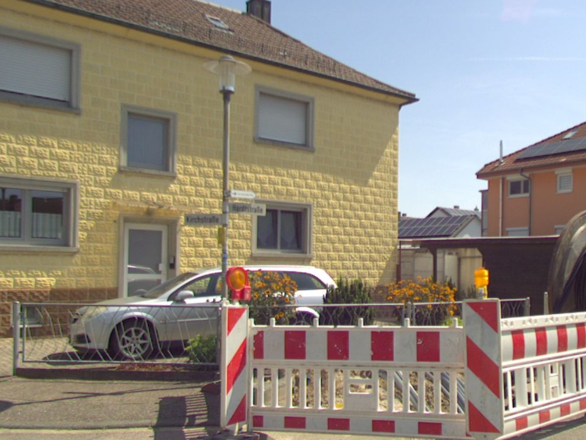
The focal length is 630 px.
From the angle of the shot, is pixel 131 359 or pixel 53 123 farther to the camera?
pixel 53 123

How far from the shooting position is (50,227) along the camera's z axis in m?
13.8

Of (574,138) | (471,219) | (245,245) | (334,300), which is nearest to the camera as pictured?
(334,300)

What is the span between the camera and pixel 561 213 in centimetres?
3129

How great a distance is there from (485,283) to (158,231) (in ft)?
35.6

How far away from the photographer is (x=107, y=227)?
46.5 feet

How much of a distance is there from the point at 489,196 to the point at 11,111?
27.7 m

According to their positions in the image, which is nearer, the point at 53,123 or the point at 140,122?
the point at 53,123

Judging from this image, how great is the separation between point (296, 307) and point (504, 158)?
29.5 metres

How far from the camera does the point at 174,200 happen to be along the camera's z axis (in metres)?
15.1

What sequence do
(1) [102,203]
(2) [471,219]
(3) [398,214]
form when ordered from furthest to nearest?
1. (2) [471,219]
2. (3) [398,214]
3. (1) [102,203]

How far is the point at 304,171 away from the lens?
1725cm

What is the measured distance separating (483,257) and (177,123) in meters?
8.62

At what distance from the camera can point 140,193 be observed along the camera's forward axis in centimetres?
1467

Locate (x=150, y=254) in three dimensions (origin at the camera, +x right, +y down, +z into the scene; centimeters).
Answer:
(-329, 81, 1503)

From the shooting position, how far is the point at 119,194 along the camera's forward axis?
47.3 ft

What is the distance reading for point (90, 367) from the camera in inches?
376

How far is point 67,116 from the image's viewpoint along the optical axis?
13.9 metres

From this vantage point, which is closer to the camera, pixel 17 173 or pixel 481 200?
pixel 17 173

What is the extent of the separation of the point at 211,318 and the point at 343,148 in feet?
29.1

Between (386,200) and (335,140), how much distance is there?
2479 millimetres

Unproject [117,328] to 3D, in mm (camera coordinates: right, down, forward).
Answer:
(-2773, 1687, 10257)

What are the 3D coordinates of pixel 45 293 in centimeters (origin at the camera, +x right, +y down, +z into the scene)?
(-504, 148, 1337)
